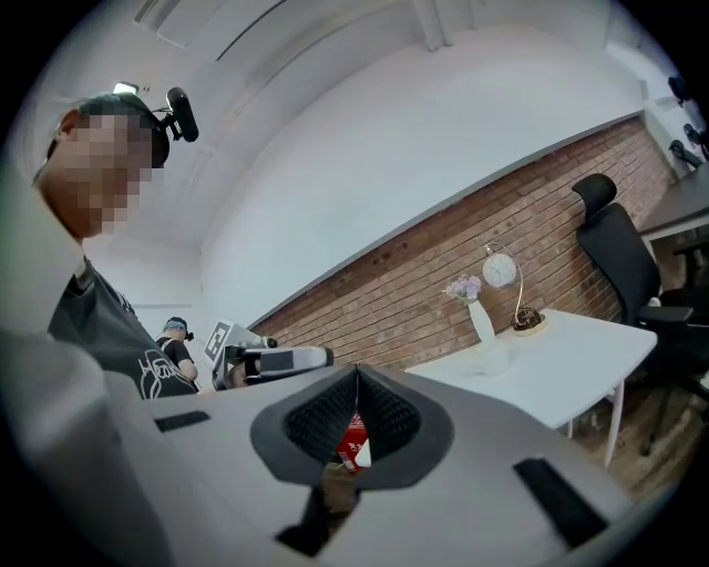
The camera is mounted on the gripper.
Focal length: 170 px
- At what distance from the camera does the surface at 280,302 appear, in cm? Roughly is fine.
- The camera is 112 centimetres from the surface at 280,302.
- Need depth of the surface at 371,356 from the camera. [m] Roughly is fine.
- 0.95 metres from the camera.
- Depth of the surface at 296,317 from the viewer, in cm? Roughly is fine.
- Somewhere near 124 centimetres.
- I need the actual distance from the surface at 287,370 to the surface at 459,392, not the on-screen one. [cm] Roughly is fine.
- ~17 centimetres
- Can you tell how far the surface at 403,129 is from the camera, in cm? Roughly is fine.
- Its depth is about 76 centimetres.
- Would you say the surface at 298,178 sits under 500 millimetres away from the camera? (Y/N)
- N
